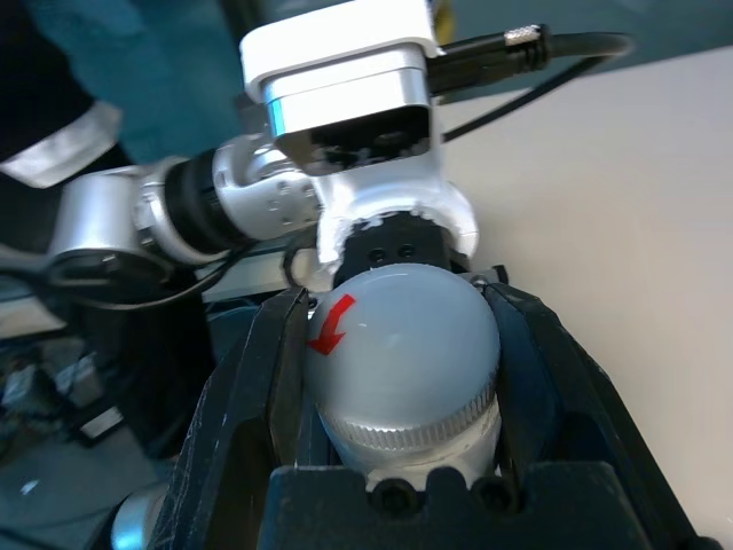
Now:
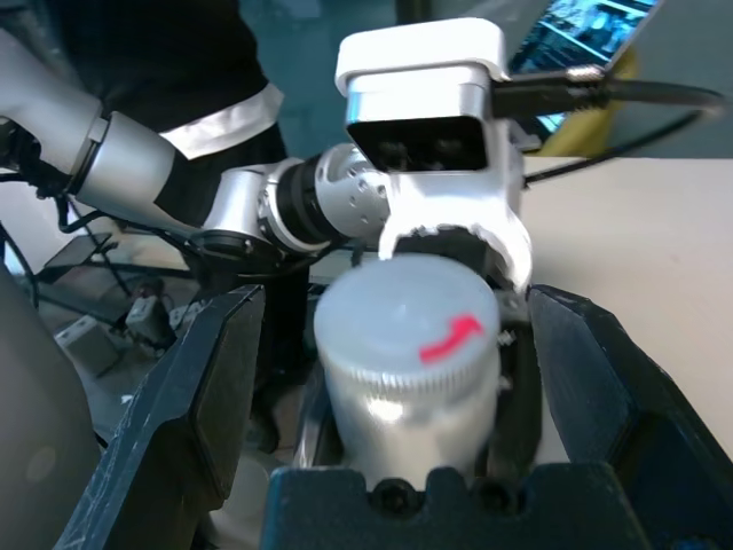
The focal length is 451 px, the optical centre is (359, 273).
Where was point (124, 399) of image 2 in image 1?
[27, 488]
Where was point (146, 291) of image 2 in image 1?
[20, 363]
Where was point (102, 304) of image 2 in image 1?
out of view
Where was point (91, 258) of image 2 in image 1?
out of view
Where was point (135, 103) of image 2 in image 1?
out of view
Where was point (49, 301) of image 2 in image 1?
out of view
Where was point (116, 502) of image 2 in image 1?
on the gripper
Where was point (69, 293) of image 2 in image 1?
out of view
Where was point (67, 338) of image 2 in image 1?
out of view
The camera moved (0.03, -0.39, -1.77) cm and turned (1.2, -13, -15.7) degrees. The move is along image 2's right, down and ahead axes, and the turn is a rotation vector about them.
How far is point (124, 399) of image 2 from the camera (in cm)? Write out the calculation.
In image 1: (27, 488)
Lens distortion: small
Without the rotation = (27, 488) rotated by (-1.2, 13, 15.7) degrees = (123, 397)
Parallax in y = 397 - 399 = -2 px, too small to triangulate
Estimated depth ≈ 146.9 cm
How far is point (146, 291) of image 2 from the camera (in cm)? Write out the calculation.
In image 1: (20, 363)
Lens distortion: small
Without the rotation = (20, 363) rotated by (-1.2, 13, 15.7) degrees = (147, 290)
Parallax in x = 147 - 146 = 1 px, too small to triangulate
Estimated depth ≈ 160.7 cm
